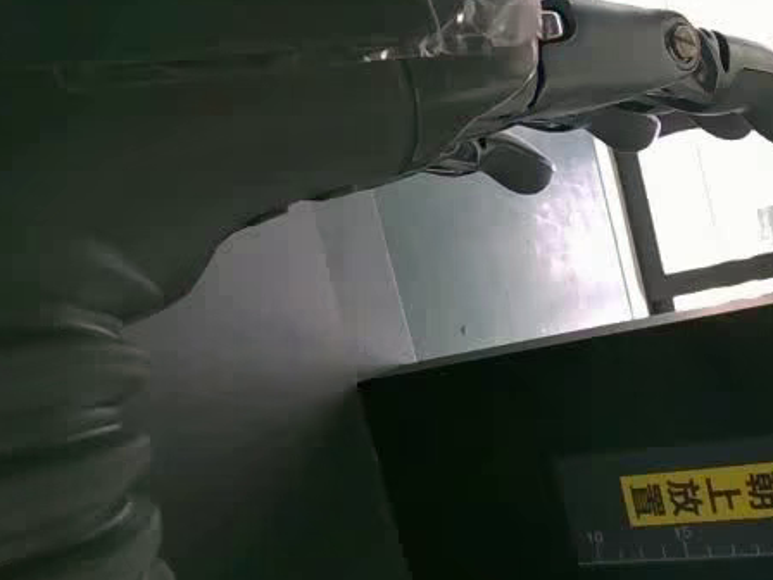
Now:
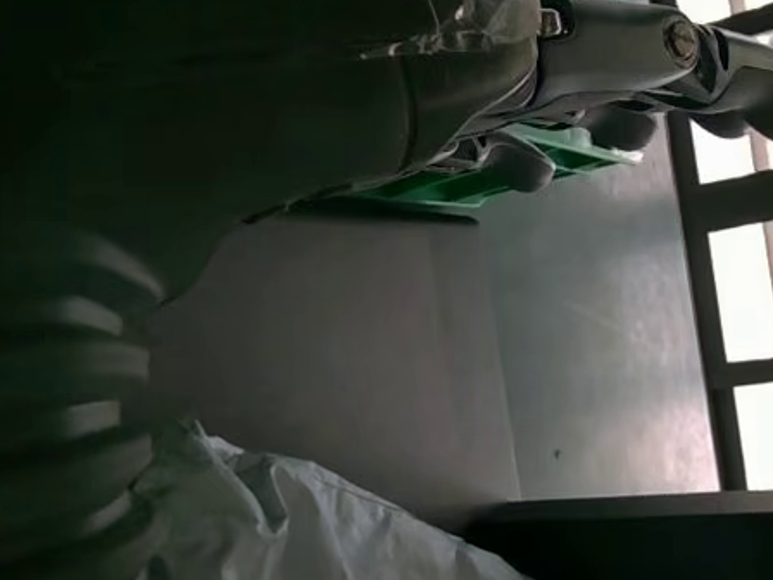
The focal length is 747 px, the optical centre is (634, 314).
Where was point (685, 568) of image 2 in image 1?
[572, 394]
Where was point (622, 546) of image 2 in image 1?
[509, 381]
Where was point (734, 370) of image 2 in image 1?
[672, 281]
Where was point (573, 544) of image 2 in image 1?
[463, 386]
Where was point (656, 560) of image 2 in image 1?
[543, 390]
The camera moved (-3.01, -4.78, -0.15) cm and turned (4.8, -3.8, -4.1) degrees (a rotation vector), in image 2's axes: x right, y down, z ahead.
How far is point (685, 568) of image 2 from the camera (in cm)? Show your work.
Match in image 1: (572, 394)
Lens distortion: small
With the camera's turn undone = (572, 394) rotated by (-4.8, 3.8, 4.1) degrees = (613, 455)
Shift in y = 455 − 568 = -113 px
Pixels from centre = 455 − 314 = 141 px
Depth = (focal length × move down − pixels from centre × move ahead) / shift = (747 × (-4.78) − 141 × (-0.15)) / (-113) = (-3570.66 − (-21.15)) / (-113) = -3549.51 / (-113) = 31.4 cm
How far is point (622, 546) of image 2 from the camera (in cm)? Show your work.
Match in image 1: (509, 381)
Lens distortion: small
With the camera's turn undone = (509, 381) rotated by (-4.8, 3.8, 4.1) degrees = (552, 436)
Shift in y = 436 − 546 = -110 px
Pixels from centre = 436 − 314 = 122 px
Depth = (focal length × move down − pixels from centre × move ahead) / shift = (747 × (-4.78) − 122 × (-0.15)) / (-110) = (-3570.66 − (-18.3)) / (-110) = -3552.36 / (-110) = 32.3 cm
